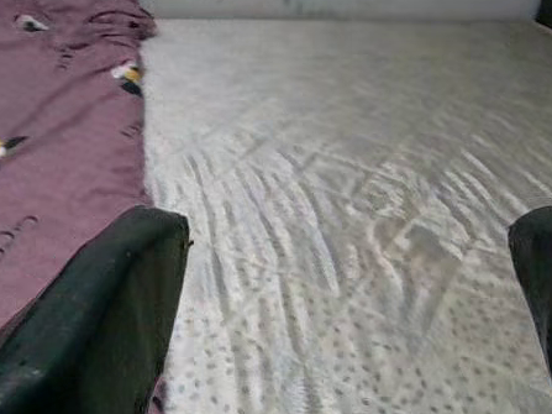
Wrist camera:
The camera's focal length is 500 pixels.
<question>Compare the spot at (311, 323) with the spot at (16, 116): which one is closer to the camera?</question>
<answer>The spot at (311, 323).</answer>
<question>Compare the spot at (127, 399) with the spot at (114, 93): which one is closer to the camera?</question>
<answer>The spot at (127, 399).</answer>
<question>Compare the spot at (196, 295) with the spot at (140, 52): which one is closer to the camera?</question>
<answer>The spot at (196, 295).</answer>
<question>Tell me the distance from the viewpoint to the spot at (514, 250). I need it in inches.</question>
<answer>4.0 inches.</answer>
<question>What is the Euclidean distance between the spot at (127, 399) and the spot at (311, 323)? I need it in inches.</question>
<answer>19.0 inches.</answer>
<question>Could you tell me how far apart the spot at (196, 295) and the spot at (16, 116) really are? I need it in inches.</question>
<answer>18.6 inches.</answer>
